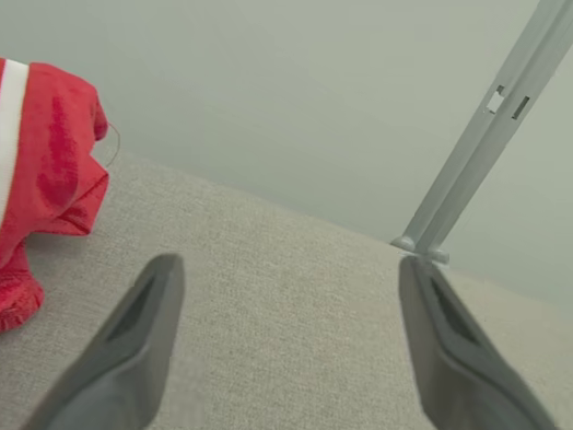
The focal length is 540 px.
How far is the surface at (72, 177) from me, looking through this camera?
0.219 metres

Does the gap between the lens and the surface at (219, 425) exceed 0.4 metres?
No

How distant is the surface at (45, 313) from the surface at (72, 177)?
0.085 metres

What's the z-distance of the surface at (324, 242) from the camera?
0.446 metres

From the camera's point of view, is the surface at (45, 313) or the surface at (262, 91) farther away?
The surface at (262, 91)

